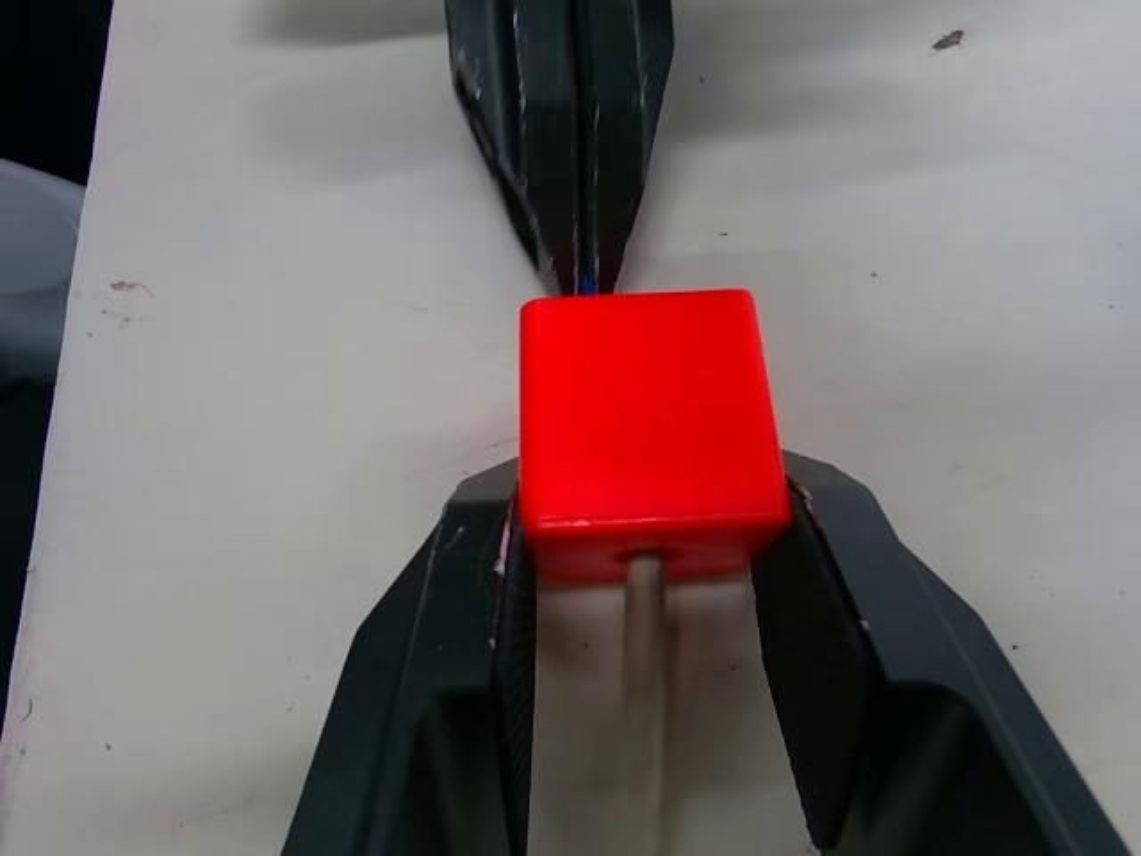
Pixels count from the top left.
[INFO] width (the red block at 648,432): 1 inch
[INFO] depth of the red block at 648,432: 3 inches
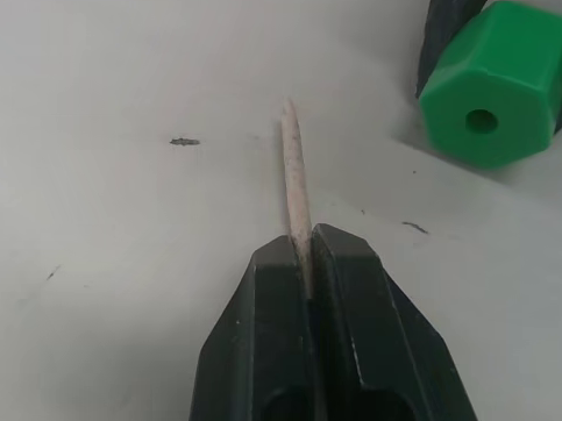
[INFO] width (the green block at 490,100): 1 inch
[INFO] depth of the green block at 490,100: 4 inches
